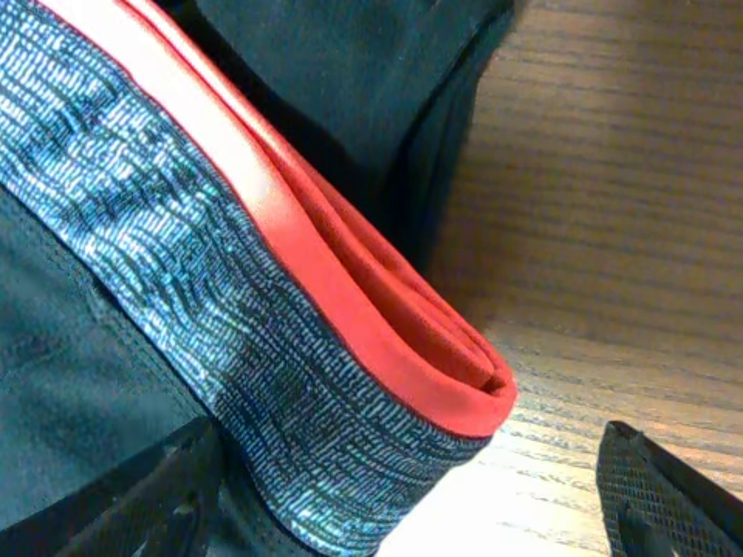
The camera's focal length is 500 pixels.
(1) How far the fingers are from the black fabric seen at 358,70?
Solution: It measures 0.084 metres.
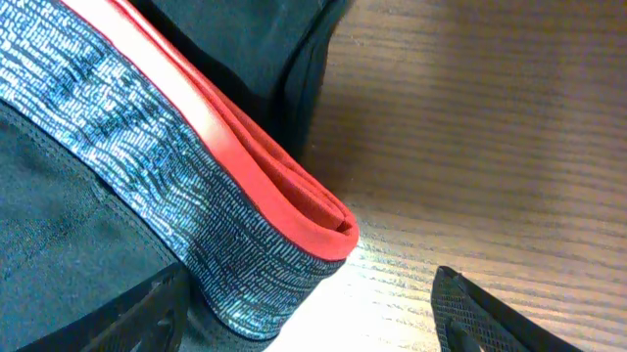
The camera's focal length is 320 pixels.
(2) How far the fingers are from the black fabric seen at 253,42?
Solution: It measures 0.086 metres.
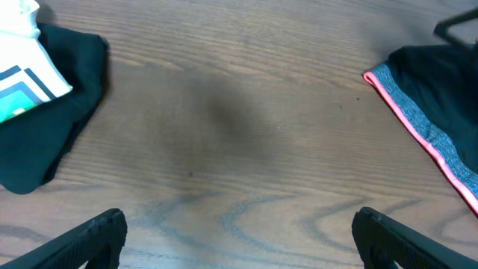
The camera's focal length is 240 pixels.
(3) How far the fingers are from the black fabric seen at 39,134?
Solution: It measures 0.286 metres.
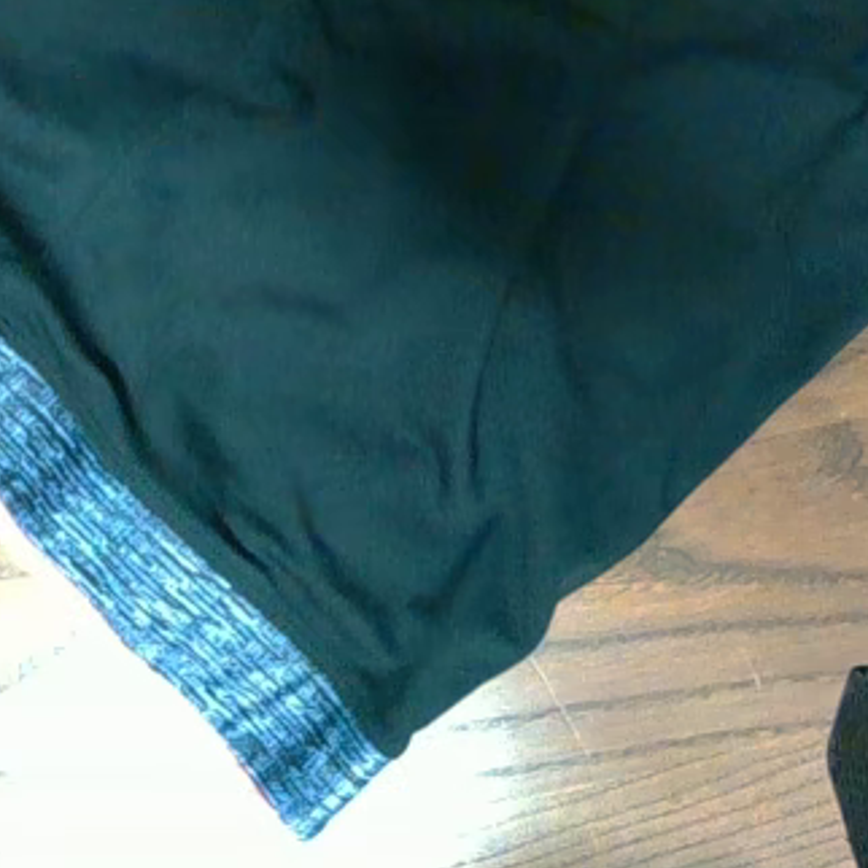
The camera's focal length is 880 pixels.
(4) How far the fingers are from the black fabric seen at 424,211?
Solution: It measures 0.206 metres.
